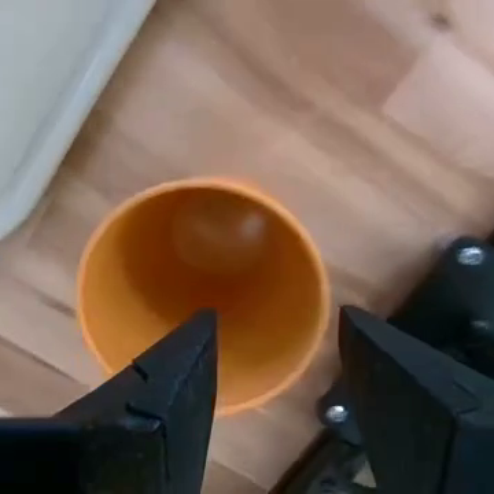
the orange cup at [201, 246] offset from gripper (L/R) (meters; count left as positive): 0.032
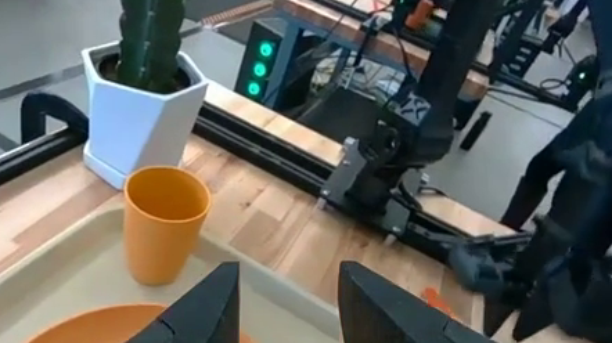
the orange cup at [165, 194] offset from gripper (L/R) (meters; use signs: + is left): 0.098
